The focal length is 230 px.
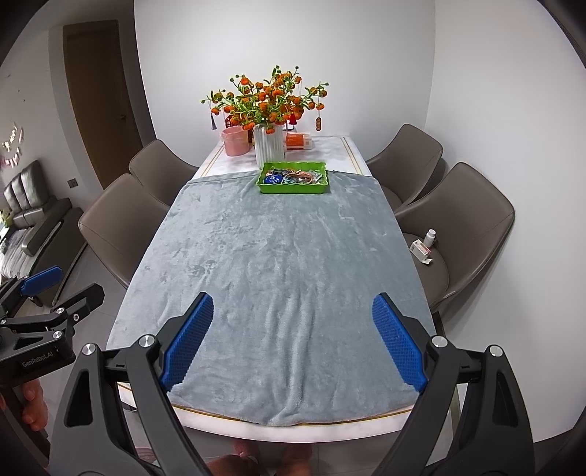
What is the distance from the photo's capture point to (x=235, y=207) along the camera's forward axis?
2.416 feet

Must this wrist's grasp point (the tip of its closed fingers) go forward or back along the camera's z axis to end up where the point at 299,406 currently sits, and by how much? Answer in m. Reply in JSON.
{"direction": "forward", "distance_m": 0.190}

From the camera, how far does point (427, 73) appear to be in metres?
0.878

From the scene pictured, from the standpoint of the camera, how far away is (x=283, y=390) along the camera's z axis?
13.50 inches

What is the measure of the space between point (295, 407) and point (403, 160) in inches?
48.37

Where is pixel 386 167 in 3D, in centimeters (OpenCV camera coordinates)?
(56.2, -40.9, 123.2)

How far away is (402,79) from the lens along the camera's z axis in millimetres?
940

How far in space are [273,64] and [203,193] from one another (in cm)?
79.0

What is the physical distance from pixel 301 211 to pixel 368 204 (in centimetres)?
23.0

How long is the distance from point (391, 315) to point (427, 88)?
1457 millimetres

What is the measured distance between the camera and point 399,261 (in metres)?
0.549

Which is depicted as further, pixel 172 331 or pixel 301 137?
pixel 301 137

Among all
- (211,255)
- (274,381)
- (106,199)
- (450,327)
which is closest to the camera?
(274,381)

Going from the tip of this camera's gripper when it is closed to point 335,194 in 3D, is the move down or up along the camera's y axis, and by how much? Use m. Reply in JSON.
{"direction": "up", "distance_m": 0.180}

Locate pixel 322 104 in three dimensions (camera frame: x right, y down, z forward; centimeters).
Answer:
(11.4, -50.5, 76.1)

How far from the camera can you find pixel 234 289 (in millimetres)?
513

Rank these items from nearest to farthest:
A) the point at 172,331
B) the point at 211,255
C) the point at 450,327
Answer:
1. the point at 172,331
2. the point at 211,255
3. the point at 450,327

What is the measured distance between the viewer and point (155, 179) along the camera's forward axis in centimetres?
102.8

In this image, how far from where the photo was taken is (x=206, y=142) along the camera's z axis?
1.252 meters

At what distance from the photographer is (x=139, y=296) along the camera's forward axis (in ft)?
1.602

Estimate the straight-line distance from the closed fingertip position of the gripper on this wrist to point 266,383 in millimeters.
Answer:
331

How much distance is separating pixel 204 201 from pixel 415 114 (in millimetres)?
1269

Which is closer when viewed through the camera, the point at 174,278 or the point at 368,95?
the point at 174,278

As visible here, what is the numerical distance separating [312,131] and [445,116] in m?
0.785

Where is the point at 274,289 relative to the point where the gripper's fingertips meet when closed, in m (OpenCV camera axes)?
(-0.043, 0.087, 0.380)

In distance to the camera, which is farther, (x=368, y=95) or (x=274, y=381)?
(x=368, y=95)

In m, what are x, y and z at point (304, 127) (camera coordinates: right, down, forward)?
(0.072, -0.630, 1.207)
